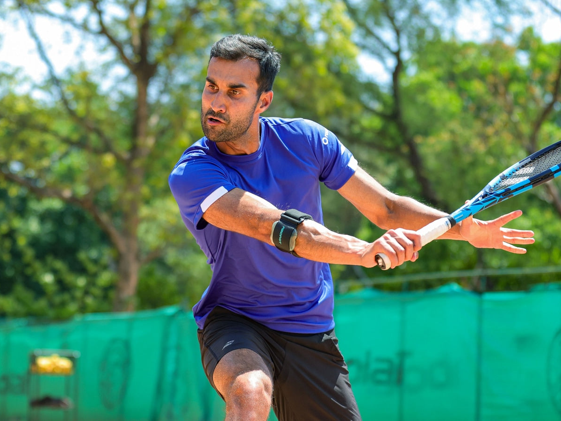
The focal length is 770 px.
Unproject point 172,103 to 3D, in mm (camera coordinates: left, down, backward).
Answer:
(2737, -2726, -19511)

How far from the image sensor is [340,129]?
23.6 meters

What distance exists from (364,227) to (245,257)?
70.9 feet

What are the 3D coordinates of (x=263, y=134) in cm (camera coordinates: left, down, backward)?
(8, -37, -383)

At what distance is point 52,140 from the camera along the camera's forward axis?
19.3 metres

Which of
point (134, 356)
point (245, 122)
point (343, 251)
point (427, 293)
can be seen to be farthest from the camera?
point (134, 356)

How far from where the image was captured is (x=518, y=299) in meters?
8.13

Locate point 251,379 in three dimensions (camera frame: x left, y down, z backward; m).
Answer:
(0.12, 0.69, -3.17)

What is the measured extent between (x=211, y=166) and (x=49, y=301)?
26706mm

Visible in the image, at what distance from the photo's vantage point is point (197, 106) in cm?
1851

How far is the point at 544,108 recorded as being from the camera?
16.1 m

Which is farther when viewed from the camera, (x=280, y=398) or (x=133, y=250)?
(x=133, y=250)

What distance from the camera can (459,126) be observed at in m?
19.6

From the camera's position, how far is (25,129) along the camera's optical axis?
18458mm

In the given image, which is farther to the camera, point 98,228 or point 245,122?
point 98,228

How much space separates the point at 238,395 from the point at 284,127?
144cm

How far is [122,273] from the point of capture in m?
18.9

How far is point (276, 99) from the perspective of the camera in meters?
20.5

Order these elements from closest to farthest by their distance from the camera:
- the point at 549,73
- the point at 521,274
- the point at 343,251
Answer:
the point at 343,251 → the point at 521,274 → the point at 549,73

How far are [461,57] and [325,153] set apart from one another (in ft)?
58.9

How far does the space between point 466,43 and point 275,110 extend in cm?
524

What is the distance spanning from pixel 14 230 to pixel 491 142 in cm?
2152
